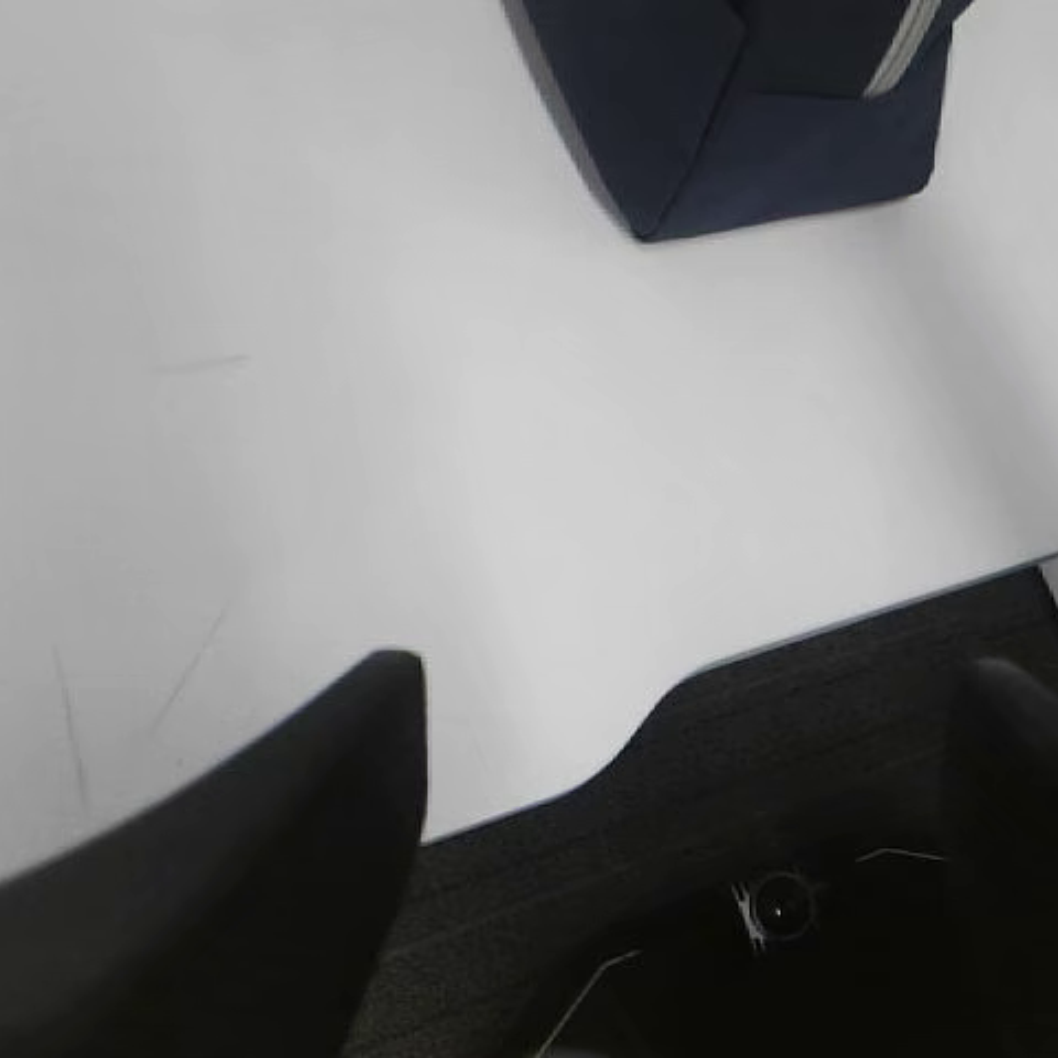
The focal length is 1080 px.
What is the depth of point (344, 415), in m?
0.39
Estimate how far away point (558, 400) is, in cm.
40.4
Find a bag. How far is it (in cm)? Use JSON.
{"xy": [746, 113], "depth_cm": 37.0}
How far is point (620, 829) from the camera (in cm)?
110.3
